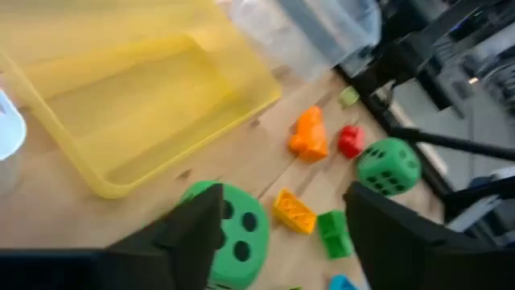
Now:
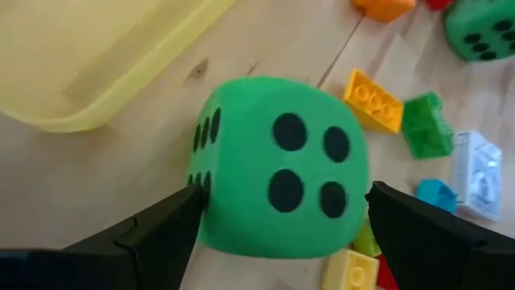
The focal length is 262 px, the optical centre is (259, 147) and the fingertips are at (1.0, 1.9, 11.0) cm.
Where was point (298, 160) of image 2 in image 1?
[226, 225]
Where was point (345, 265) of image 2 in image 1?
out of view
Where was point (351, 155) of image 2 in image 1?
[257, 229]
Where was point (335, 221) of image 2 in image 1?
[242, 263]
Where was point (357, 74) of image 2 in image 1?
[284, 191]
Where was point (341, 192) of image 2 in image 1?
[248, 248]
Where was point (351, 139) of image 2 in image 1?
[258, 221]
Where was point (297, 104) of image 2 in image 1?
[231, 197]
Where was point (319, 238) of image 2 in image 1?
[231, 270]
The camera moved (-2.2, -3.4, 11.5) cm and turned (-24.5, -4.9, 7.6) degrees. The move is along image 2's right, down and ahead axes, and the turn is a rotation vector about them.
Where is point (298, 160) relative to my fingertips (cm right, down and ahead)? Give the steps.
In image 1: (226, 225)
Lens distortion: small
Without the rotation = (226, 225) rotated by (24.5, 4.9, -7.6) degrees = (252, 113)
Disparity in y = 113 - 160 = -47 px
Pixels from centre = 113 - 147 = -34 px
Depth = (focal length * move down - pixels from centre * move ahead) / disparity = (262 * (-3.4) - (-34) * 11.5) / (-47) = (-890.8 - (-391)) / (-47) = -499.8 / (-47) = 10.6 cm
Right of the camera = (x - centre x) * depth / focal length = (298 - 259) * 10.6 / 262 = 1.6 cm
Down from the camera = (y - centre y) * depth / focal length = (160 - 147) * 10.6 / 262 = 0.5 cm
Offset = (right, down, depth) - fingertips = (1.6, 0.5, 10.6) - (1.0, 1.9, 11.0) = (0.6, -1.4, -0.4) cm
Is that point where the fingertips would close? maybe
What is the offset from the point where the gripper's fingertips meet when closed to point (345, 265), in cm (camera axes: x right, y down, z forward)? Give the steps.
In image 1: out of view, so can't triangulate
Depth by eye: about 18.8 cm
Right of the camera = (x - centre x) * depth / focal length = (345 - 259) * 18.8 / 262 = 6.2 cm
Down from the camera = (y - centre y) * depth / focal length = (265 - 147) * 18.8 / 262 = 8.5 cm
Offset = (right, down, depth) - fingertips = (6.2, 8.5, 18.8) - (1.0, 1.9, 11.0) = (5.2, 6.6, 7.8) cm
Is that point where the fingertips would close? no
